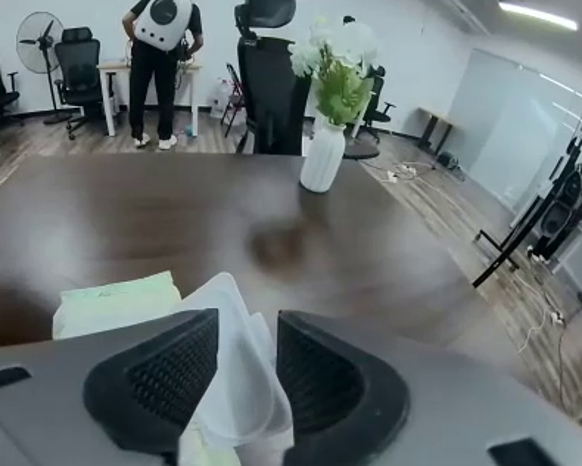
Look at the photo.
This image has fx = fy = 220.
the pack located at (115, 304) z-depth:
13.7 cm
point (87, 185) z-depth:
26.9 cm
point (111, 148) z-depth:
158.4 cm
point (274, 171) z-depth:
43.8 cm
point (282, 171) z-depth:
44.5 cm
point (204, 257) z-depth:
25.3 cm
